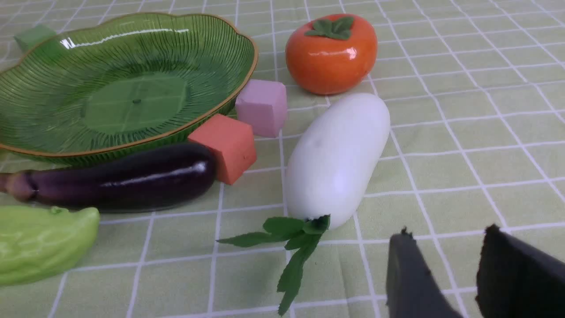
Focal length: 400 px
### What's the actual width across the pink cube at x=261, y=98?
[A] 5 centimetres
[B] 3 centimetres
A

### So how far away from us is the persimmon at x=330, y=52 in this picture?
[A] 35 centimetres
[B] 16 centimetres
A

